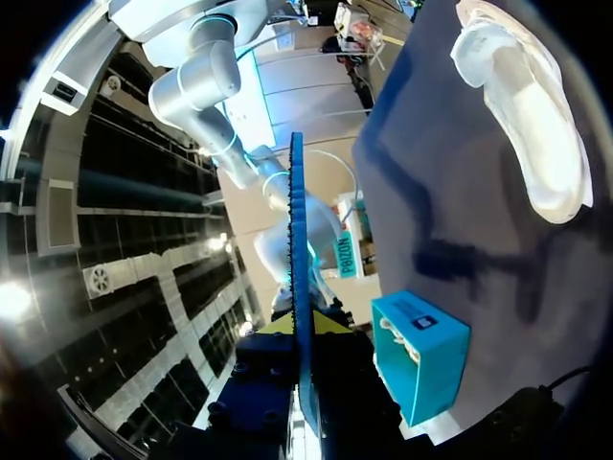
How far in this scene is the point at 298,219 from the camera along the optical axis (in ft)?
0.300

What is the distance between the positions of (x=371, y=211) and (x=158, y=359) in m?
5.485

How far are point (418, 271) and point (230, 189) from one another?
80.35 inches

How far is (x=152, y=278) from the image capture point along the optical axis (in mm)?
3877

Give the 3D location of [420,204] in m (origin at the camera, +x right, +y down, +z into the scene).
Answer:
(0.305, -0.079, 0.467)

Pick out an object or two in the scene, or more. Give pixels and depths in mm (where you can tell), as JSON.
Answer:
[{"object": "shoe", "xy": [527, 126]}, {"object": "insole", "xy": [298, 278], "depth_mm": 87}]

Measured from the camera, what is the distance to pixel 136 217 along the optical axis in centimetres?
364.7

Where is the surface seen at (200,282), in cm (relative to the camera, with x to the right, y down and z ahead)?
(-318.8, 145.1, 550.7)

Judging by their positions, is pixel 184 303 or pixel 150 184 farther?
pixel 184 303

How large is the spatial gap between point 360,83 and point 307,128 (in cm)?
93.0

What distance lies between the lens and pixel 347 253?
1714mm

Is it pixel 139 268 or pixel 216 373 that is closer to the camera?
pixel 139 268

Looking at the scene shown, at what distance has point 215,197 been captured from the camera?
6.347m

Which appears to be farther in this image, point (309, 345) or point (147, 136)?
point (147, 136)

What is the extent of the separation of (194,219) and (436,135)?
6601 mm

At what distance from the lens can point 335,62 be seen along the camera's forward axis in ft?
6.245

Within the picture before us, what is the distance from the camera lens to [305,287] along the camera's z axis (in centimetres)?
8.6

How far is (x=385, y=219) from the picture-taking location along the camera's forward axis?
0.747m
